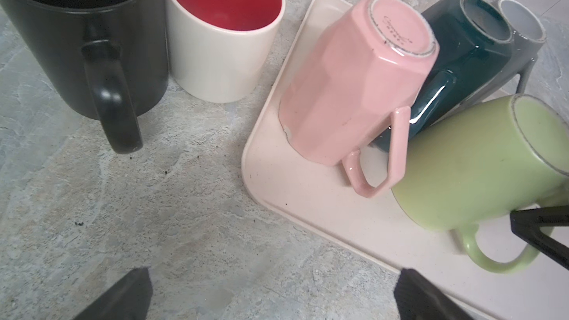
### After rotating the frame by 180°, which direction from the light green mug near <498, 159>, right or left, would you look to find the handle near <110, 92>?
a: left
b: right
b

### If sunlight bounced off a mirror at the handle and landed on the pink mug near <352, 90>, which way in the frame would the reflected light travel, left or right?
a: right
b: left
a

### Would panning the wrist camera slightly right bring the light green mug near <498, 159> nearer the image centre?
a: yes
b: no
a

